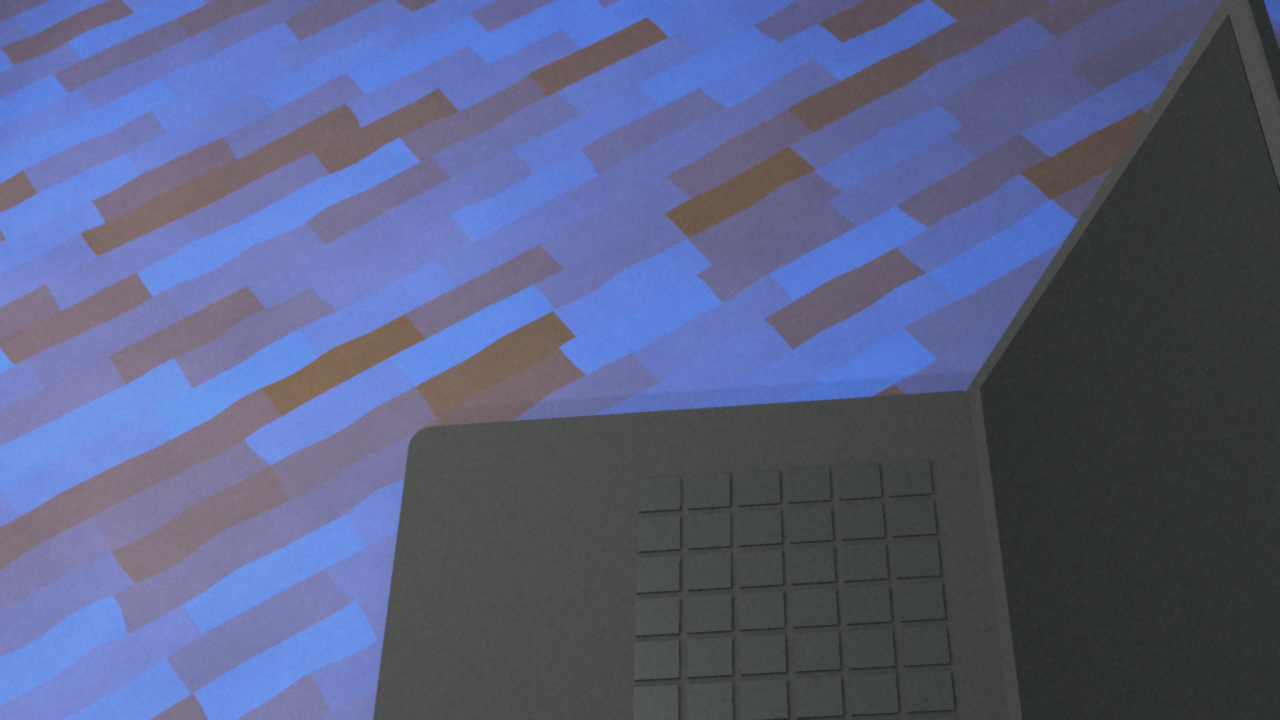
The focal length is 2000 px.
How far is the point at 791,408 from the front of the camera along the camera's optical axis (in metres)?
0.788

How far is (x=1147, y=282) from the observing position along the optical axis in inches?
25.67

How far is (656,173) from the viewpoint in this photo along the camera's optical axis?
0.910 m

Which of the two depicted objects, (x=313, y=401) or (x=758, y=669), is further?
(x=313, y=401)

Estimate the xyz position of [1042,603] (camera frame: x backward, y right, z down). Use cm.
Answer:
(-67.5, 13.6, 8.2)

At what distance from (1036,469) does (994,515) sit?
1.37 inches

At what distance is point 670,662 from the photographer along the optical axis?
0.712 meters

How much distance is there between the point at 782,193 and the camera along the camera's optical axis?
2.922 feet

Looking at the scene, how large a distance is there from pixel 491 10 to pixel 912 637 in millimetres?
443

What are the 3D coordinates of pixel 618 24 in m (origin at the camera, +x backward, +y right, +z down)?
(-0.989, -0.011, -0.166)

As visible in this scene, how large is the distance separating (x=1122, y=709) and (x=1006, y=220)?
0.306m

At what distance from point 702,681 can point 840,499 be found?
93 mm

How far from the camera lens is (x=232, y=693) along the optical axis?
2.438ft

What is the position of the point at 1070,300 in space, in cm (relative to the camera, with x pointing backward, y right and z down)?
(-70.8, 15.2, -2.1)

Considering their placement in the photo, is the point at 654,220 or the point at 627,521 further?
the point at 654,220

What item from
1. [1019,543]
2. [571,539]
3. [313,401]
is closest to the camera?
[1019,543]

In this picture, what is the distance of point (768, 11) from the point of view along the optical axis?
0.981 meters

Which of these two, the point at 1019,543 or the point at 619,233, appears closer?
the point at 1019,543

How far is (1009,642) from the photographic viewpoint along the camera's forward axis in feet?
2.278

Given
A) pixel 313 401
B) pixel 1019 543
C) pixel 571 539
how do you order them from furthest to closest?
pixel 313 401 > pixel 571 539 > pixel 1019 543

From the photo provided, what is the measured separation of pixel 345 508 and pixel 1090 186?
0.348 m

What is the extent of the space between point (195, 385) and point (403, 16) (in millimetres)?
255

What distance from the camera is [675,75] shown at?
95.6 cm
